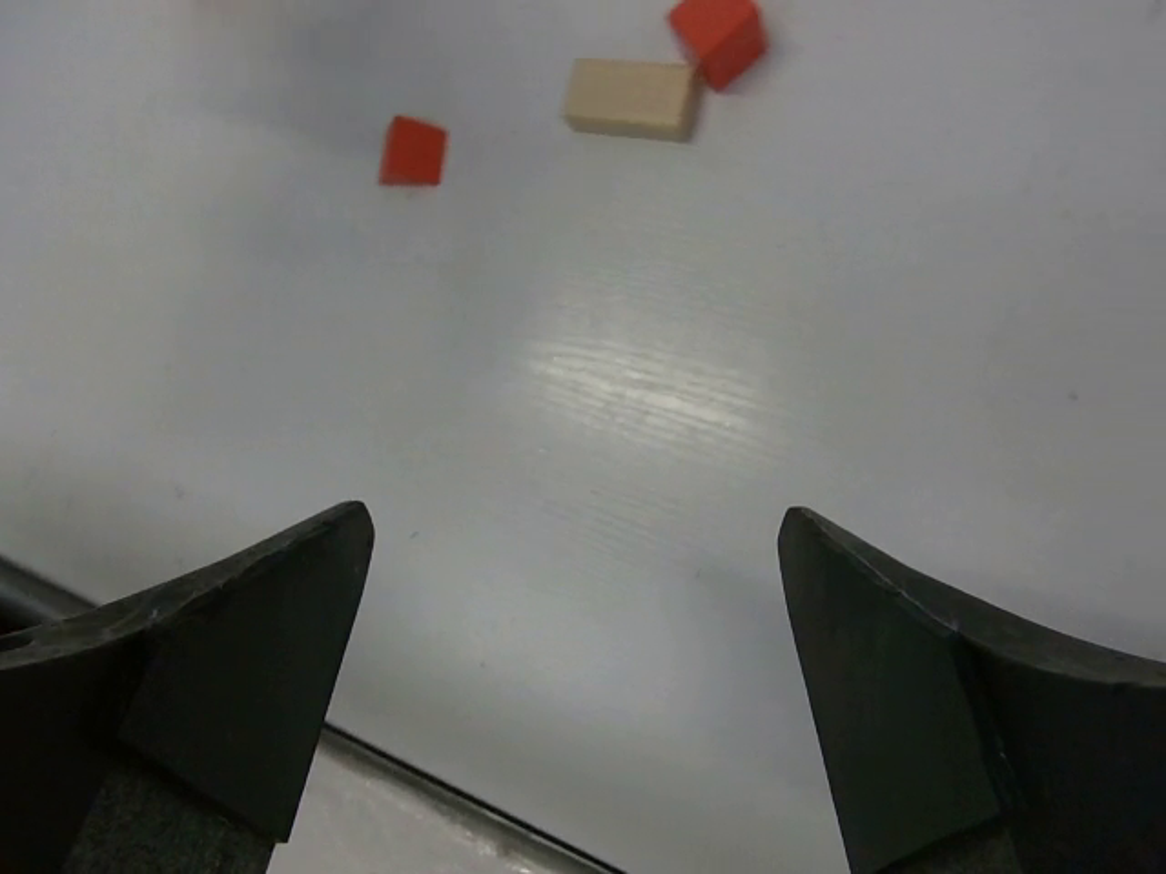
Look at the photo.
Cutting the photo along a vertical line between the tan bar seen at (631, 99) and the lone red block seen at (412, 152), which half, left or right, would the lone red block seen at (412, 152) end up in?
Left
Which way, left or right, would the tan bar seen at (631, 99) travel in the picture if someone kicked it straight away from the lone red block seen at (412, 152)?
Right
